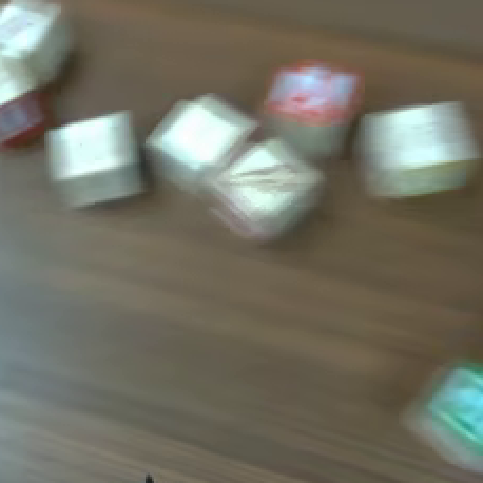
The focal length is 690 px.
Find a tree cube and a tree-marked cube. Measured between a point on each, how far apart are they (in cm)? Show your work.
Tree cube: pixel (418, 146), depth ≈ 28.5 cm
Tree-marked cube: pixel (315, 89), depth ≈ 29.8 cm
Gap across the image ≈ 4.8 cm
Depth gap = 29.8 - 28.5 = 1.3 cm
Straight-line distance = √(gap across the image² + depth gap²) = √(4.8² + 1.3²) = 5.0 cm
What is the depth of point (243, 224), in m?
0.30
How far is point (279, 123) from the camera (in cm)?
29.5
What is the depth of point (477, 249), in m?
0.29
